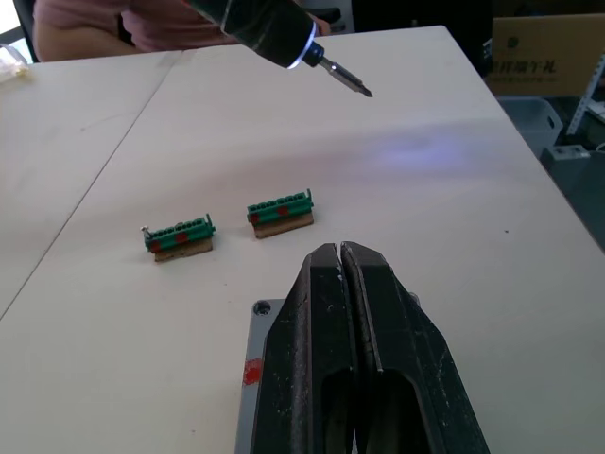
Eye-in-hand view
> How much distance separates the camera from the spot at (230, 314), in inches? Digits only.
9.0
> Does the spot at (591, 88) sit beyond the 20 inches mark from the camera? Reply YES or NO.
YES.
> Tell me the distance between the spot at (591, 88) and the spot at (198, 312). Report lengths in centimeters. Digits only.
125.4
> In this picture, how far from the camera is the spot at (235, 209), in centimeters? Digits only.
29.8
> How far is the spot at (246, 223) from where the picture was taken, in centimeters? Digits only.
28.6
